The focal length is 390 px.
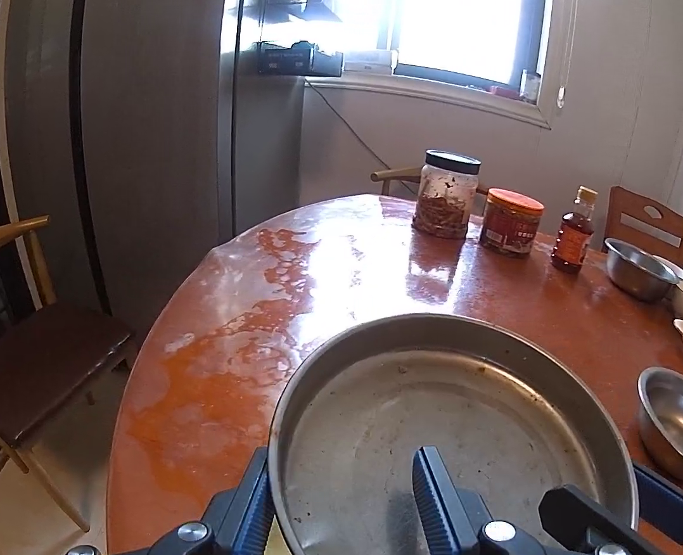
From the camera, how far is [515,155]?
1325 mm

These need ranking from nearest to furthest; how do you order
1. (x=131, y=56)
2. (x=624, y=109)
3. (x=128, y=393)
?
1. (x=128, y=393)
2. (x=131, y=56)
3. (x=624, y=109)

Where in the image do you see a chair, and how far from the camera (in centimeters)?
(25, 358), 70.7 centimeters

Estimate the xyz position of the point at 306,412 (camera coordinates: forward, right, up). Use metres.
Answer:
(0.132, -0.013, -0.048)

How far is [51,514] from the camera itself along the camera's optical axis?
735 mm

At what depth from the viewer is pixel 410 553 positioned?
3.90 inches

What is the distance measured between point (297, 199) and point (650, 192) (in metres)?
1.46

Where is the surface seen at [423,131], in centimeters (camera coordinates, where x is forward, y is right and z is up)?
(136.0, 29.5, 55.4)

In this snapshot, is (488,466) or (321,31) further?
(321,31)

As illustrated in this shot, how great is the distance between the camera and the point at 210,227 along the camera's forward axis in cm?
92.9

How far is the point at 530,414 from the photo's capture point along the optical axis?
14.9cm

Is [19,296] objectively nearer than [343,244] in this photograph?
No

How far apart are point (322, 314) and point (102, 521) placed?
3.140 feet

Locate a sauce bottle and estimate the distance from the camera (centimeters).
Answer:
(576, 230), 56.8 centimeters

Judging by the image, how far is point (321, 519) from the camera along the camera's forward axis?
10.4 centimetres

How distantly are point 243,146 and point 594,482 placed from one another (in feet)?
3.31

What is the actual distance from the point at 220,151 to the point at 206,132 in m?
0.06

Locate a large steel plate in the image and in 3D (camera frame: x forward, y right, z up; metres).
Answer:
(448, 421), at (0.144, 0.043, -0.057)

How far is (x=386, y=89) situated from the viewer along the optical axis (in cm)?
131.3

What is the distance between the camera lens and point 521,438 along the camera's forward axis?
140 millimetres
